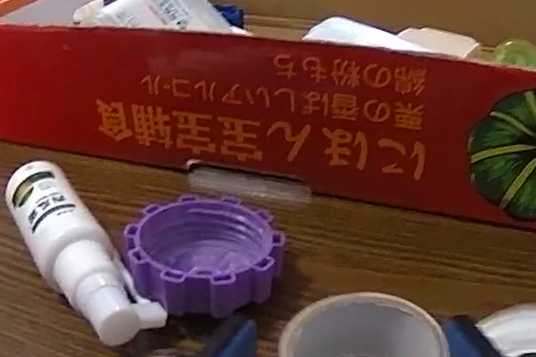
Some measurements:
How much jaw opening does the purple lid require (millimetres)? A rough figure will do.
Answer:
52 mm.
How distant is the purple lid @ x=193, y=255 from the orange-rimmed cardboard box @ x=419, y=131 (millimetres)? A rough figure will do.
Answer:
96 mm.
